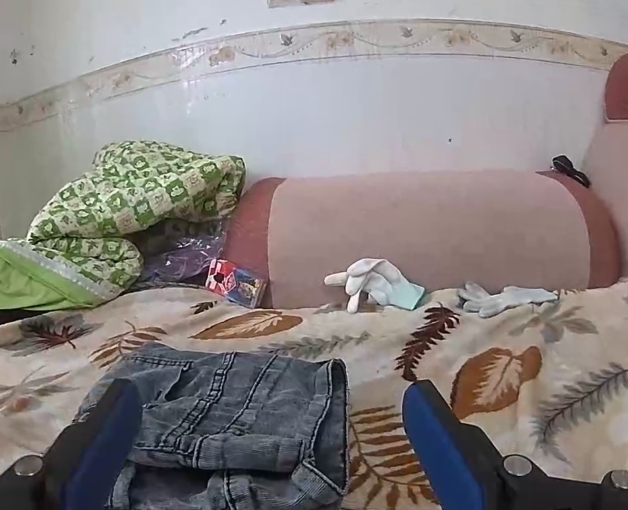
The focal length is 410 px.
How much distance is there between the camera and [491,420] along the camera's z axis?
0.349m

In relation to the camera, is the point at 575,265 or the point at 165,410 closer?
the point at 165,410

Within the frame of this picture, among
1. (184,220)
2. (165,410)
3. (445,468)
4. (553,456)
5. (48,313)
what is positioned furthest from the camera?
(184,220)

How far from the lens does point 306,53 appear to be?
92.4 centimetres

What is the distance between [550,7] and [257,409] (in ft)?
3.923

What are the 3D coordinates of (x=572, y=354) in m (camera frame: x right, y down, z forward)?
(0.341, 0.123, 0.439)

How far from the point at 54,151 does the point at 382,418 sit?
1.198m

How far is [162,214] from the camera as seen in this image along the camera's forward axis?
73.5 cm

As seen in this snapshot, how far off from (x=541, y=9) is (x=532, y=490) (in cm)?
120.2

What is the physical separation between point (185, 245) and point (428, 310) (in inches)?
19.48

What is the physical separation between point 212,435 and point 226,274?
50.3 centimetres

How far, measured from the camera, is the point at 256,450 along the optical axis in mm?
240

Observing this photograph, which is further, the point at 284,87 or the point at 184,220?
the point at 284,87

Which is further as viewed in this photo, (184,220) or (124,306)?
(184,220)

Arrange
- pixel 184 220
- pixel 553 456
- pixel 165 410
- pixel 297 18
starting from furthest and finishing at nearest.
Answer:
pixel 297 18 > pixel 184 220 > pixel 165 410 > pixel 553 456

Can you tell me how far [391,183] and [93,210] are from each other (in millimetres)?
579

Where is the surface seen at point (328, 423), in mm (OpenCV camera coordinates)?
(14, 137, 311)

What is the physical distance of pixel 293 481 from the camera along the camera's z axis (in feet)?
0.743

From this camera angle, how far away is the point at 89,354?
1.626 ft

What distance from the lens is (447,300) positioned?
0.646 m

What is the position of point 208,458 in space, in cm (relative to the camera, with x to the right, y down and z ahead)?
(-6.6, 13.2, 23.3)

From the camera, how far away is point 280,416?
1.033 feet

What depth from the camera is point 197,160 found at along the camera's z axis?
825mm
